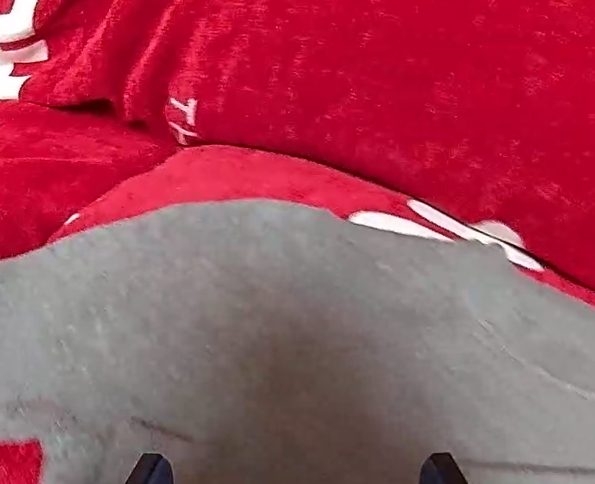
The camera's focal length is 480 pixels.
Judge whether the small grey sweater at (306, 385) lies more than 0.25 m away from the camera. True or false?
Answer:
False
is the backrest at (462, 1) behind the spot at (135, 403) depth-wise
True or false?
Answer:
True
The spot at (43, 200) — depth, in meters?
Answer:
0.306 m.
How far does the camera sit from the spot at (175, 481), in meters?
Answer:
Maybe 0.151 m.
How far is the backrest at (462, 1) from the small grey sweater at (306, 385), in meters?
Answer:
~0.210 m
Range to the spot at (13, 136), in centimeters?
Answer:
About 34.0 cm.
